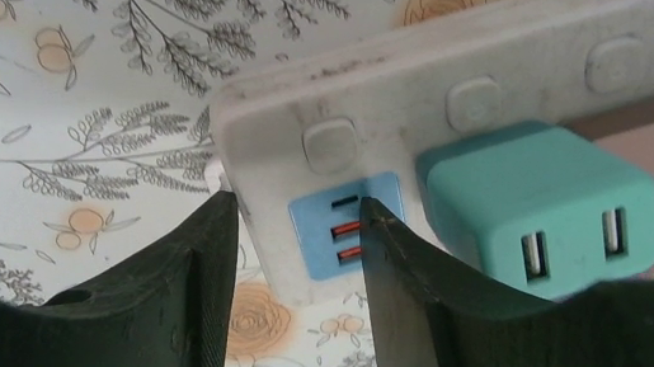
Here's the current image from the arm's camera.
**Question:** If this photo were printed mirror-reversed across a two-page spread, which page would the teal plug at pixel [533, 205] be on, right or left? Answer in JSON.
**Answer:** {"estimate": "left"}

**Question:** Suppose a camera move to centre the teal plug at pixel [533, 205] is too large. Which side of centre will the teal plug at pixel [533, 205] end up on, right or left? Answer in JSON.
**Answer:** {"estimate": "left"}

